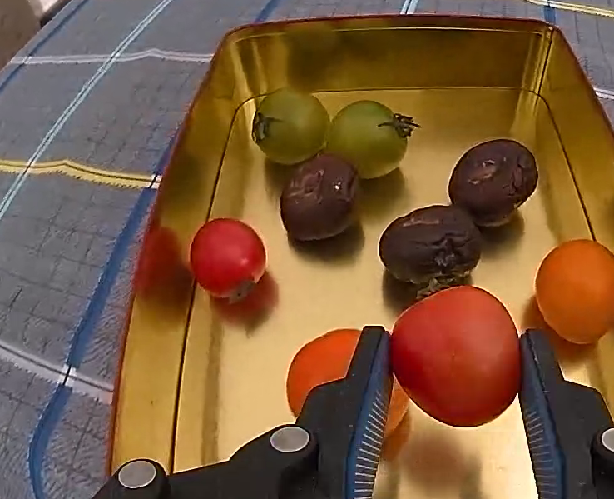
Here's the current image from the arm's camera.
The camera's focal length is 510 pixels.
Pixel [507, 217] is at a depth of 20.2 cm.
Along the camera's viewing axis, pixel [165, 62] is 32.6 cm out.
Along the camera's viewing axis, pixel [575, 320] is 16.1 cm out.
Comparing pixel [334, 104] and pixel [608, 174], the smaller distance from the camera belongs to pixel [608, 174].
Measured from the camera, pixel [354, 72] is 26.4 cm away.
Seen from the camera, pixel [507, 432] lies at a depth of 16.4 cm.
